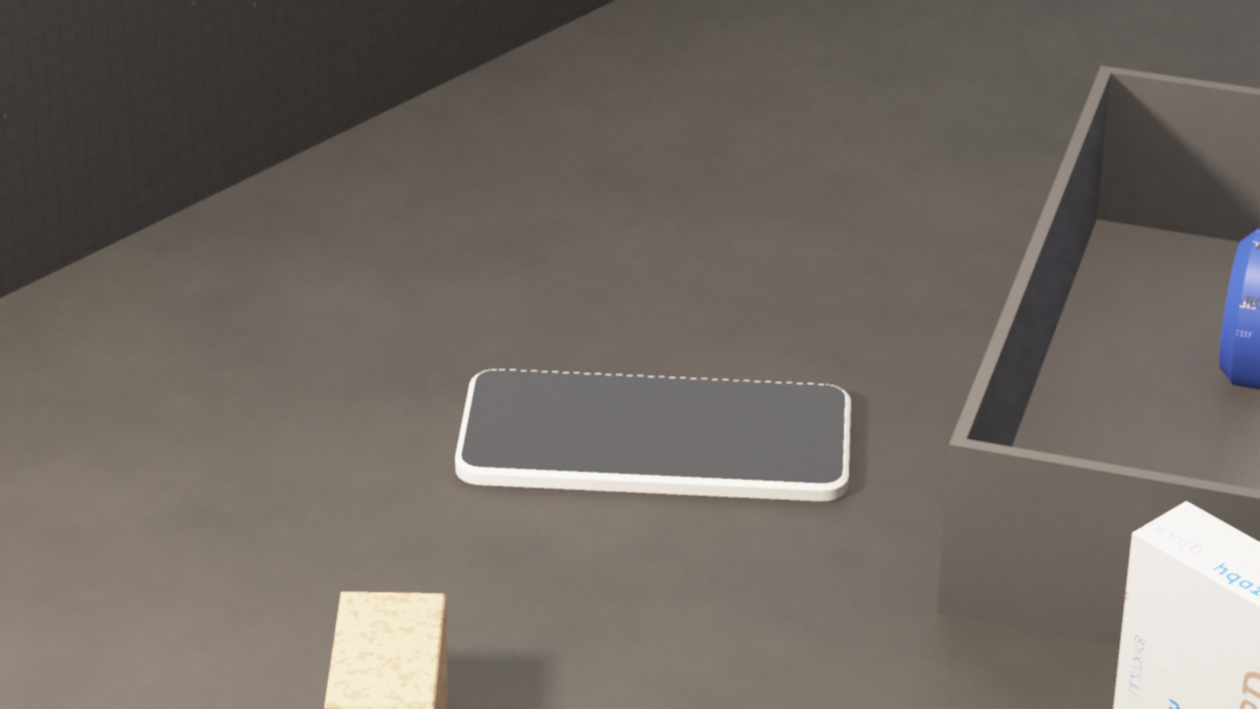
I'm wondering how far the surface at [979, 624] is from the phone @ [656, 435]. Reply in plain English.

Around 0.16 m.

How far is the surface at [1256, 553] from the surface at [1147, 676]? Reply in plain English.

My estimate is 0.06 m.

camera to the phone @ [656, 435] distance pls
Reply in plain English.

That's 1.38 m.

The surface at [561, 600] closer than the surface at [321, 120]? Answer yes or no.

Yes.

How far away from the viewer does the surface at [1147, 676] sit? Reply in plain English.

Approximately 1.22 m.

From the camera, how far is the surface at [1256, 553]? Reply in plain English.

The surface at [1256, 553] sits about 1.19 m away.

